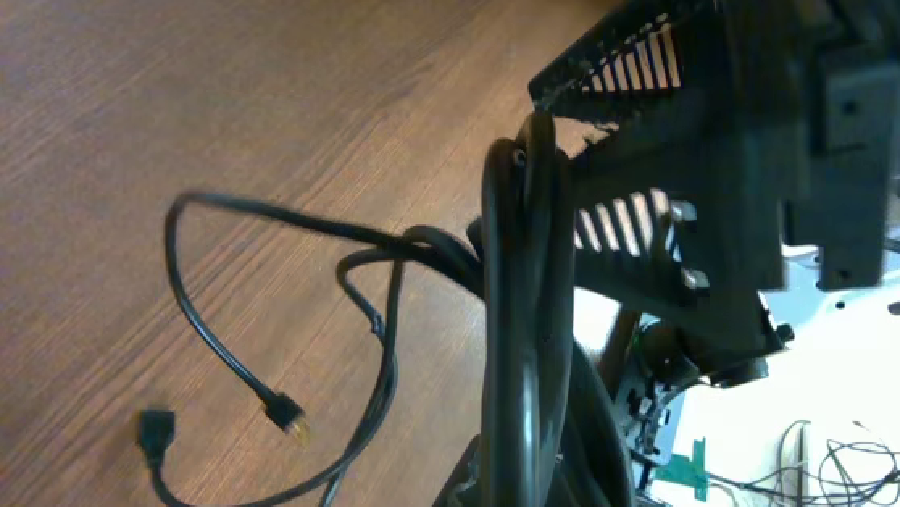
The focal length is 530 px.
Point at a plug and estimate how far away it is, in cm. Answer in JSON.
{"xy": [155, 436], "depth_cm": 35.1}
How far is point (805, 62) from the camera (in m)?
0.101
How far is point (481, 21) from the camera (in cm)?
64.2
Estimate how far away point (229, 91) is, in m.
0.473
